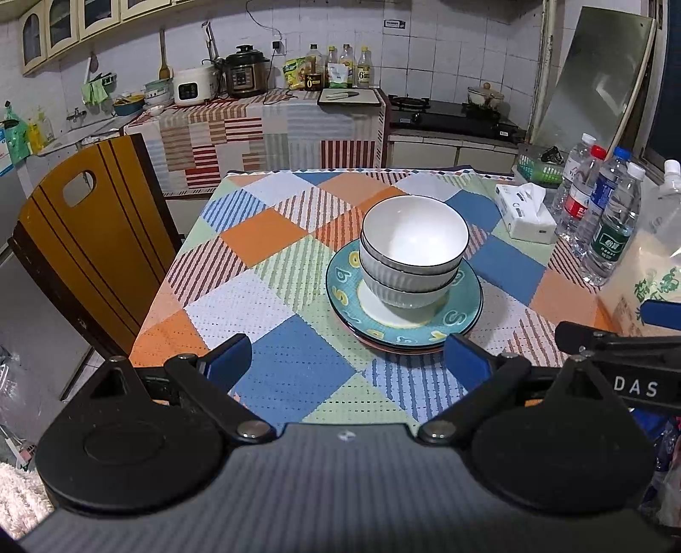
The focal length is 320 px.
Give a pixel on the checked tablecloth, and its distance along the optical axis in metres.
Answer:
(277, 297), 0.434 metres

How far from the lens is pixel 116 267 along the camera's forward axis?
0.544m

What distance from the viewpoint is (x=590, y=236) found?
17.28 inches

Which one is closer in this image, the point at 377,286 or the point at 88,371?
the point at 377,286

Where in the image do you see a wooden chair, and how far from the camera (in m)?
[93,238], 0.483 m

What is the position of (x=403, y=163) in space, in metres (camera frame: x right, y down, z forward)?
(0.288, -0.478, 1.465)

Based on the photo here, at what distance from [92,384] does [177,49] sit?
201.8 cm

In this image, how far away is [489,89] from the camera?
1379 millimetres

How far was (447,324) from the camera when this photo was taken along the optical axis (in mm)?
361

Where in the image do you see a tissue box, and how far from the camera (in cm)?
(525, 212), 51.5 cm

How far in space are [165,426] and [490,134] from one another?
5.521 ft

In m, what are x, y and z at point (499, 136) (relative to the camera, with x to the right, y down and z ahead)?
(0.791, -0.643, 1.381)

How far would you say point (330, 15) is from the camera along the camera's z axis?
51.63 inches

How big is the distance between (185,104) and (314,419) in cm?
164.5

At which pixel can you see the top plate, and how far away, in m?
[344,293], 0.397 m

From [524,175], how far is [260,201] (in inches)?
23.26

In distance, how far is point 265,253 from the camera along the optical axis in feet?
1.667

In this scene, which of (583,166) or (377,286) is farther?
(583,166)

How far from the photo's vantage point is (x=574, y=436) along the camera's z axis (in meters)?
0.047

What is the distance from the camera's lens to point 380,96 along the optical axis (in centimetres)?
141.8

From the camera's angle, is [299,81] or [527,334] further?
[299,81]
